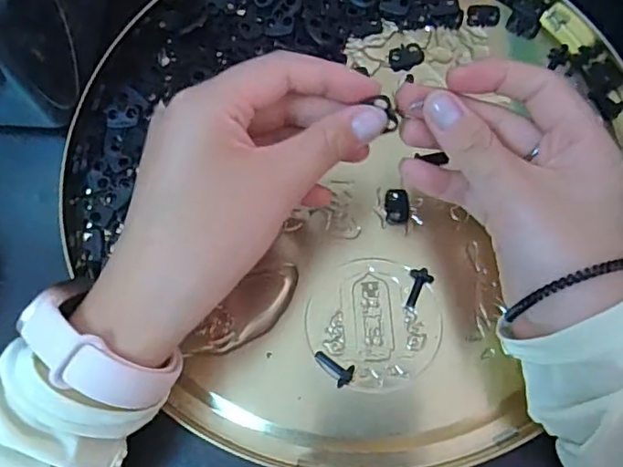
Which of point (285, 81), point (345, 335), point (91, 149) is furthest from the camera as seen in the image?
point (91, 149)

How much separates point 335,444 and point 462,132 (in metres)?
0.16

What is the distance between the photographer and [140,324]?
0.20 meters

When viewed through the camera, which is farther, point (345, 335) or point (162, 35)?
point (162, 35)

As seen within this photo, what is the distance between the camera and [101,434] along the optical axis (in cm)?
21.1

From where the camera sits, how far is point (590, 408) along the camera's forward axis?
0.21 m

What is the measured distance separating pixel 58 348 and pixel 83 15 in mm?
198

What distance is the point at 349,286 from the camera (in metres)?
0.28

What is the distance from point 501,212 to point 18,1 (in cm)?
21.7

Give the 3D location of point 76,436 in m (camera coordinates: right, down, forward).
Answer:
(-0.083, 0.072, 0.204)

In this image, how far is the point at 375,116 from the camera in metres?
0.24

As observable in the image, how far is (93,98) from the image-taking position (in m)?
0.31

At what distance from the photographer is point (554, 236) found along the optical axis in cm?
21.1

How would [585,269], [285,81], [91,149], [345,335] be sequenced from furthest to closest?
[91,149]
[345,335]
[285,81]
[585,269]

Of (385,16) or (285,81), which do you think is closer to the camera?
(285,81)

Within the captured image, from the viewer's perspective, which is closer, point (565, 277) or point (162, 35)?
point (565, 277)

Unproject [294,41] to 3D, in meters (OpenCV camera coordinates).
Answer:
(-0.009, -0.107, 0.322)

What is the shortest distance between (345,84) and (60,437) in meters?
0.17

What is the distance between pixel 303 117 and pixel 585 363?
146 millimetres

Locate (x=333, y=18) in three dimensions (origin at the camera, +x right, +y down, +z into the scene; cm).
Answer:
(1.3, -12.3, 33.2)

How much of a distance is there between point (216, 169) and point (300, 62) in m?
0.06

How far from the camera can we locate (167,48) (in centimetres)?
33.1

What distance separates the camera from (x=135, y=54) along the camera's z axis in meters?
0.33
